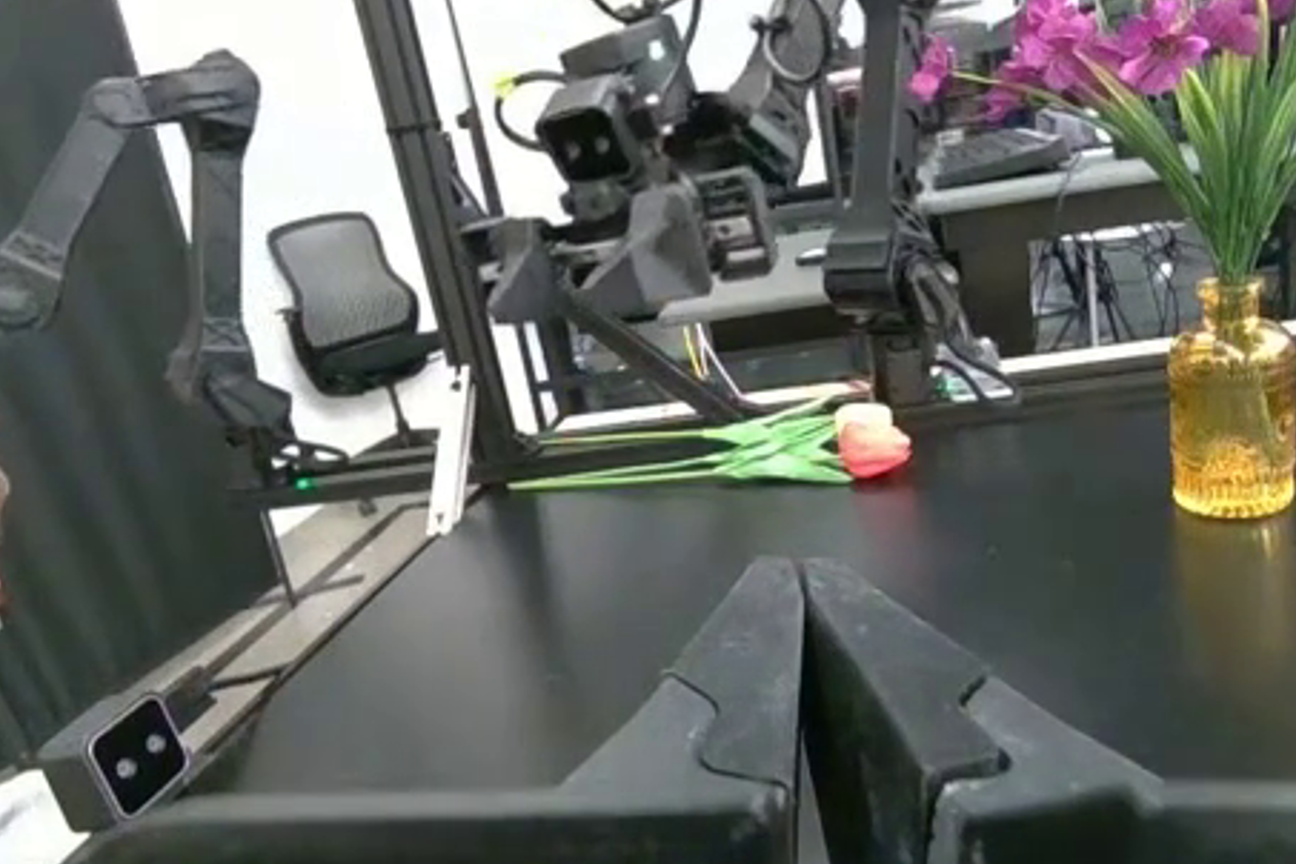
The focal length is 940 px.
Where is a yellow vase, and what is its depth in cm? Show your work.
Location: (1237, 353)
Opposite edges: (1231, 284), (1231, 516)
Size in pixels = 516 - 284 = 232 px
Real size ≈ 12.9 cm
Distance from the camera = focal length * real size / size in pixels = 940 * 12.9 / 232 = 52.3 cm
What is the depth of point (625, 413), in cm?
92.4
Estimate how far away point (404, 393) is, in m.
3.662
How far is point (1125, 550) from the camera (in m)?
0.511
